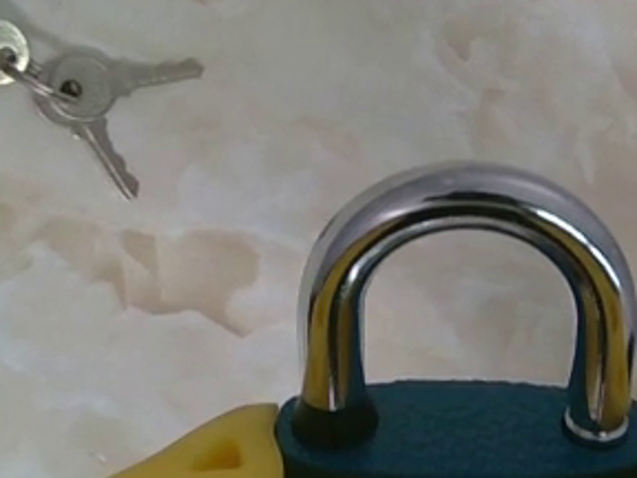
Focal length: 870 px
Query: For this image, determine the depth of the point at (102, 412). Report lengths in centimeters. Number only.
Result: 25
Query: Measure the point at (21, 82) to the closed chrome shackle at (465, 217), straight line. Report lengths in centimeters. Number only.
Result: 18
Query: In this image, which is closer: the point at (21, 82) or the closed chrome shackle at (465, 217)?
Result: closed chrome shackle at (465, 217)
